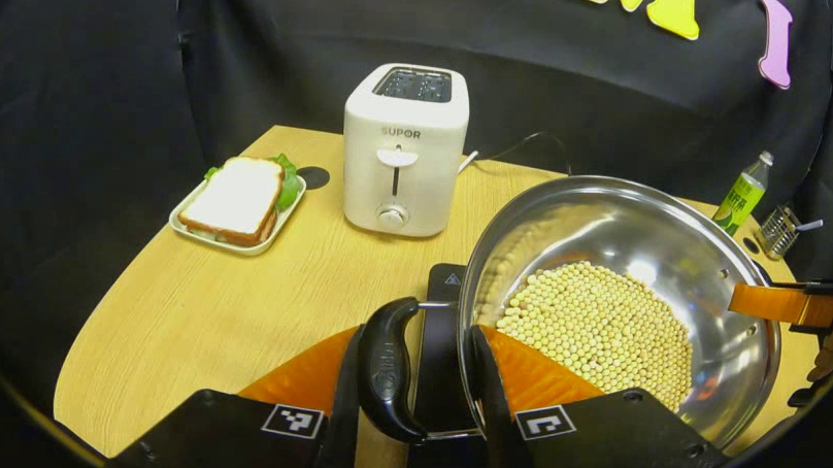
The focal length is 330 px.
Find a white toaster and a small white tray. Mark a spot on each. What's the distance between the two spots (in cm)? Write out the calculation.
White toaster: pixel (407, 106), depth: about 27.9 cm
Small white tray: pixel (201, 235), depth: about 27.3 cm
Difference in the image plane: about 25.0 cm
Depth difference = 27.9 - 27.3 = 0.6 cm
Total distance = sqrt(difference in the image plane^2 + depth difference^2) = sqrt(25.0^2 + 0.6^2) = 25.0 cm
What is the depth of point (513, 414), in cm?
6.7
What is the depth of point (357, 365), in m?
0.103
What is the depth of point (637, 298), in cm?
20.2
